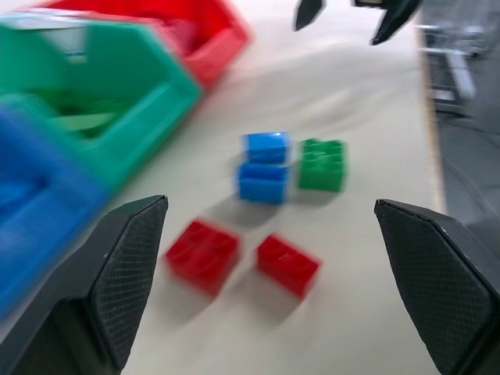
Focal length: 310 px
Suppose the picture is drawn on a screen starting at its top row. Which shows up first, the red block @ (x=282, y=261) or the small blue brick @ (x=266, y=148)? the small blue brick
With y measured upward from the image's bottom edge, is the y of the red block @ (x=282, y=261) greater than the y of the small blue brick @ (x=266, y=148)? no
